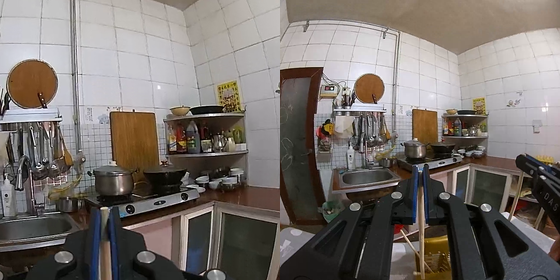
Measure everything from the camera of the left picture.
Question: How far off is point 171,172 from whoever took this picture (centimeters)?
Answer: 147.7 cm

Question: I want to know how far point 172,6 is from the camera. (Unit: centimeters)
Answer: 230.2 cm

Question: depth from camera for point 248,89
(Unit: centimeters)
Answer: 183.4 cm

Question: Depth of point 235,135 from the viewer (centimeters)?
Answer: 190.4 cm

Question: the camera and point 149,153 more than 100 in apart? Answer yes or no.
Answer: No

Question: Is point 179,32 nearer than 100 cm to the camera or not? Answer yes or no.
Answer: No

